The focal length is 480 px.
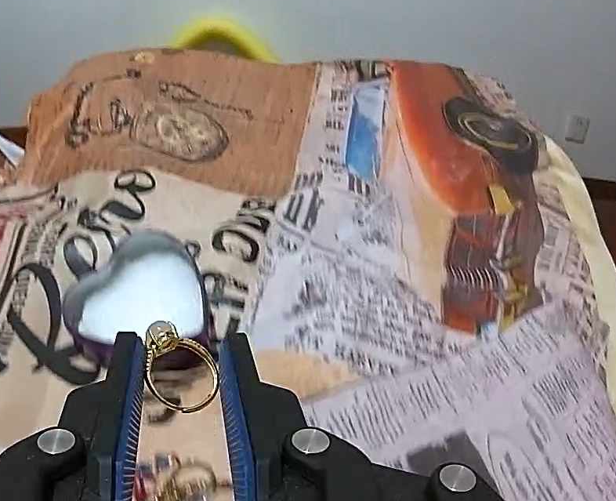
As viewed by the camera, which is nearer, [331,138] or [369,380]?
[369,380]

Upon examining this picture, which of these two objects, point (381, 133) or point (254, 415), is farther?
point (381, 133)

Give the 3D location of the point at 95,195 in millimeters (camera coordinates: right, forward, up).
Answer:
(-218, 463, 57)

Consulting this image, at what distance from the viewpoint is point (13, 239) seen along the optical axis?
35.9 cm

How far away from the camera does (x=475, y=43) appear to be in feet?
4.302

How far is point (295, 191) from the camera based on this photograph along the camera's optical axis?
1.564 feet

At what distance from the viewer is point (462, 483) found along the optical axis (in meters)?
0.073

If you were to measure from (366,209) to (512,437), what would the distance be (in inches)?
10.40

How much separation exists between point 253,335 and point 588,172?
1.689 metres

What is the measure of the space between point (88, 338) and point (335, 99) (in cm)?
56.4

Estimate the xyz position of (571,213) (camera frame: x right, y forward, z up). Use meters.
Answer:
(0.336, 0.541, 0.040)

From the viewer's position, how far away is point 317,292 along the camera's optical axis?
358mm

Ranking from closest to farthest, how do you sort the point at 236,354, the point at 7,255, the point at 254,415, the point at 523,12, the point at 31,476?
the point at 31,476, the point at 254,415, the point at 236,354, the point at 7,255, the point at 523,12

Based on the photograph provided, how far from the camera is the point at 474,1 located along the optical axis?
48.42 inches

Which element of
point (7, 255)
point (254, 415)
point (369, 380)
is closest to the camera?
point (254, 415)

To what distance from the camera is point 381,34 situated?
1.310m

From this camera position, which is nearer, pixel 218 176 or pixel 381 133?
pixel 218 176

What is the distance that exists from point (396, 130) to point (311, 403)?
0.483 meters

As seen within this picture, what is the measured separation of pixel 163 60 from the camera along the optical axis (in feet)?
2.325

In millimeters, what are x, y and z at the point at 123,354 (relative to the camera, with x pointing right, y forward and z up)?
(-41, 102, -24)

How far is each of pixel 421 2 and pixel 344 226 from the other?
3.549 ft

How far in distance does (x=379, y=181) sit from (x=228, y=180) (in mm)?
203

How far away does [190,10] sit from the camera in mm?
1264
